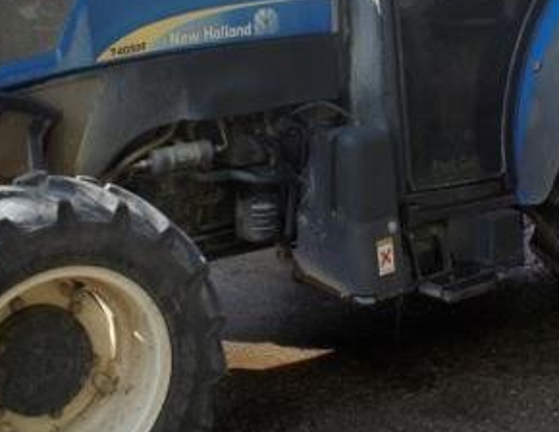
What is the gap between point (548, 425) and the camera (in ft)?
12.5

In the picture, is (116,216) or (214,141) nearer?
(116,216)

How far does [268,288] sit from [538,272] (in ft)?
4.06

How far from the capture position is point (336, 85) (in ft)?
12.8

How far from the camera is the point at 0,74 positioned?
330 cm

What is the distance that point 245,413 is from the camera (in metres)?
3.94

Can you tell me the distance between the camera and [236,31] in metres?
3.65

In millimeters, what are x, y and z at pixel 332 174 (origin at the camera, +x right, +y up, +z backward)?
(171, 135, -3792)

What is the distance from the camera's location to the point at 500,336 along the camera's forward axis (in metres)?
4.60

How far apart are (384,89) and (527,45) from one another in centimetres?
66

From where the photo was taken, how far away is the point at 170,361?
3.18m

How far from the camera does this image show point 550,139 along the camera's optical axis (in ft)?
13.4

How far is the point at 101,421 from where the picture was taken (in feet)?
10.6

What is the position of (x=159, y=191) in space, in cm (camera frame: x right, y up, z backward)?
(-39, 8, -382)

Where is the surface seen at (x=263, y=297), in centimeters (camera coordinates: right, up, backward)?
(-7, -36, -516)

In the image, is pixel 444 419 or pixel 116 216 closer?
pixel 116 216

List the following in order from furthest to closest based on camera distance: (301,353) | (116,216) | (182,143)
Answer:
(301,353) > (182,143) > (116,216)

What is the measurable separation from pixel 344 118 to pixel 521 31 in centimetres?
75

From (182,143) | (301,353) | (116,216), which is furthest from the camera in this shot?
(301,353)

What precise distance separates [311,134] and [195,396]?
107 centimetres

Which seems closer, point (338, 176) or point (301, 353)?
point (338, 176)

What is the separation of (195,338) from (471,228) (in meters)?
1.37

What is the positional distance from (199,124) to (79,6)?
643mm
